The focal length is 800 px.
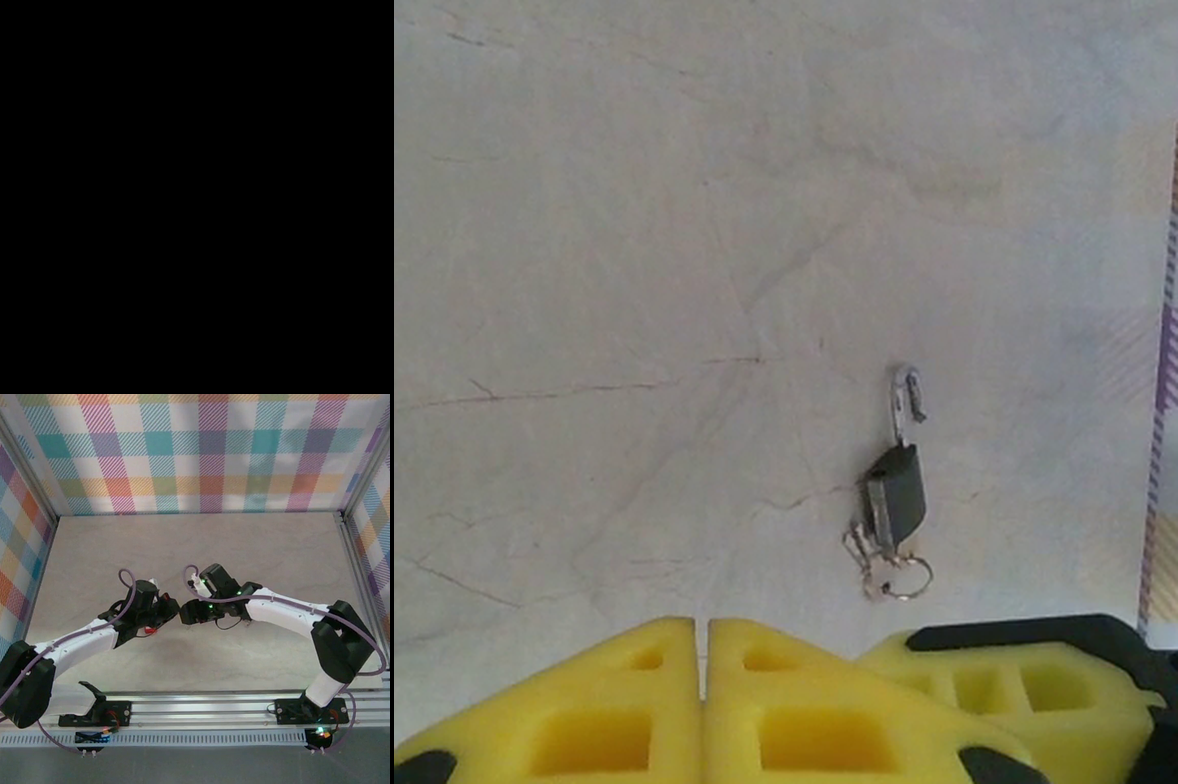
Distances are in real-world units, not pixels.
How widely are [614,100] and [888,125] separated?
139 millimetres

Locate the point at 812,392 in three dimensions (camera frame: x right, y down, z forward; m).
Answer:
(0.009, 0.000, 0.279)

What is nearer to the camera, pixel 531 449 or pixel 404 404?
pixel 404 404

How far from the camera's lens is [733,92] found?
0.781 ft

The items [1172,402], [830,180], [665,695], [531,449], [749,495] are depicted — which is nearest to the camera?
[665,695]

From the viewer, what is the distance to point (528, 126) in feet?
0.596

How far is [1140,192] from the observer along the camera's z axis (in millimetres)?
588

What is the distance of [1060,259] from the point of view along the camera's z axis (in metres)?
0.467

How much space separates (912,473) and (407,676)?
0.201 m

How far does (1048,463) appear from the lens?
1.521 ft

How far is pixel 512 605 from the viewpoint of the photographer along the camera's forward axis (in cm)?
18.6

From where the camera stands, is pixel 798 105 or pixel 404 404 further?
pixel 798 105

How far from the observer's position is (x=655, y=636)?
84 mm

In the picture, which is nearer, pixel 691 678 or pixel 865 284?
pixel 691 678

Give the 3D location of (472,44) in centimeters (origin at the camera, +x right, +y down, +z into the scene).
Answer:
(-7.0, -7.8, 16.8)

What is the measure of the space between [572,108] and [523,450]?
8.5 centimetres

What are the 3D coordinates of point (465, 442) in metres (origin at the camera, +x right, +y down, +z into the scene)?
(-0.072, 0.011, 0.173)

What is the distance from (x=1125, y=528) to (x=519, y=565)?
51.2cm

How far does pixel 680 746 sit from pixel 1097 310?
505 mm

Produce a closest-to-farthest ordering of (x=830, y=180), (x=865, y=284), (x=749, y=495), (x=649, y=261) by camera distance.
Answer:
(x=649, y=261) → (x=749, y=495) → (x=830, y=180) → (x=865, y=284)

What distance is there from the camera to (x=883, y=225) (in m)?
0.311

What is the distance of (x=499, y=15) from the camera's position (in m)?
0.173

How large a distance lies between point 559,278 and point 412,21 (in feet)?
0.212
